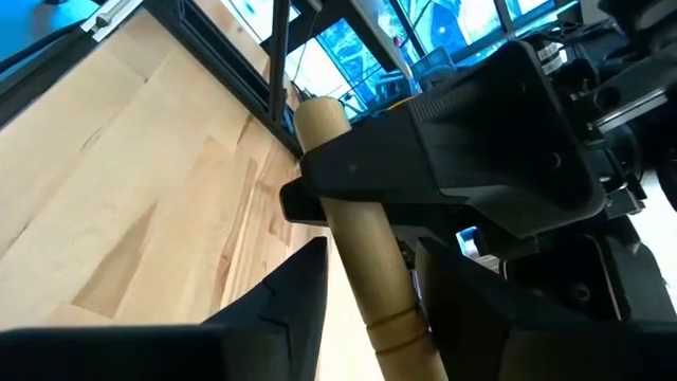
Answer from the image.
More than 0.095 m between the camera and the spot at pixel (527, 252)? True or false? true
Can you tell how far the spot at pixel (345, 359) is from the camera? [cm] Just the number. 51.0
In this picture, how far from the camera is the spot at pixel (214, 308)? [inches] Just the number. 13.9
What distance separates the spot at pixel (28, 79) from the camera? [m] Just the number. 0.282
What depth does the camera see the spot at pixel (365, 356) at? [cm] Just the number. 55.8
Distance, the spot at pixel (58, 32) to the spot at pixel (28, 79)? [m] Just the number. 0.071
